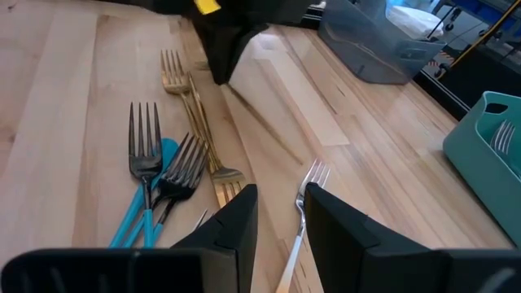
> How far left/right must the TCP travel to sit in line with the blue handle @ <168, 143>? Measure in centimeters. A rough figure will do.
left 9 centimeters
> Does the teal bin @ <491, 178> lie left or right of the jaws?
right
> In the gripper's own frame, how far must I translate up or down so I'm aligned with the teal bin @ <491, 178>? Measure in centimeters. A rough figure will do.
down 8 centimeters
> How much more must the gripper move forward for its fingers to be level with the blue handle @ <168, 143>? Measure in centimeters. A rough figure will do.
13 centimeters
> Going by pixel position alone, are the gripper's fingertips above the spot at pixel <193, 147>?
no
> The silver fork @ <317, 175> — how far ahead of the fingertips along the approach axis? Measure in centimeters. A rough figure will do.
14 centimeters
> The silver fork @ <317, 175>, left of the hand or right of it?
right
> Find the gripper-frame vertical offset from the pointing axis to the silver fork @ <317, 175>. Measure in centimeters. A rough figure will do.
down 6 centimeters
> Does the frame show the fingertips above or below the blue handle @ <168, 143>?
below
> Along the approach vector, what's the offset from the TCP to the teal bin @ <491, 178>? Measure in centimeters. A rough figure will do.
16 centimeters
